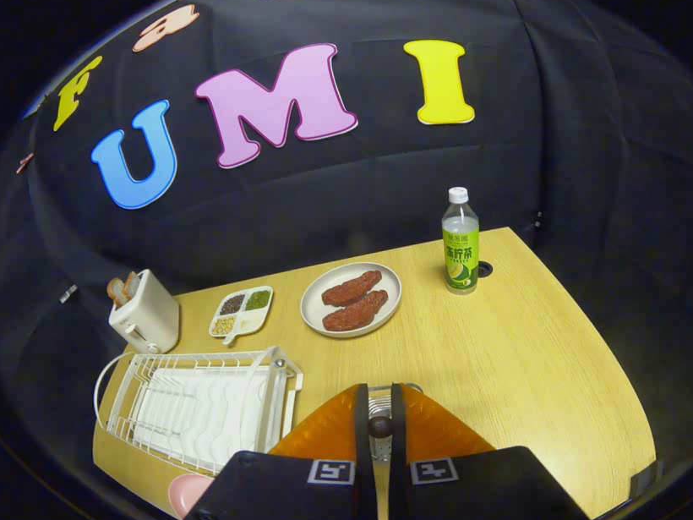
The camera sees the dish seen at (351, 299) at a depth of 514 mm.
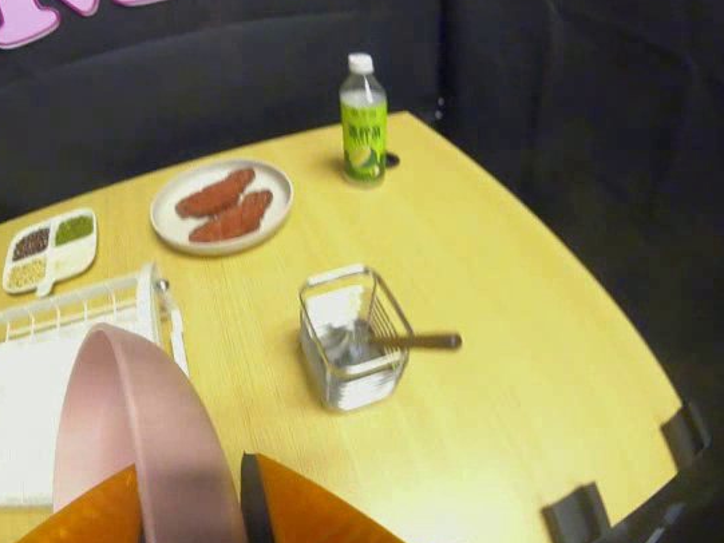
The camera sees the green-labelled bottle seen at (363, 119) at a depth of 541 mm.
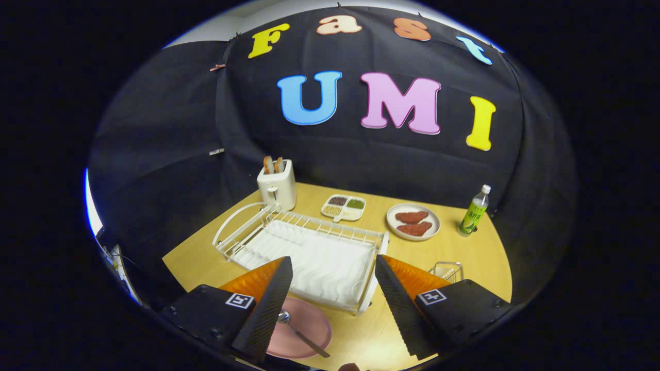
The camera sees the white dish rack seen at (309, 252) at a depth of 437 mm.
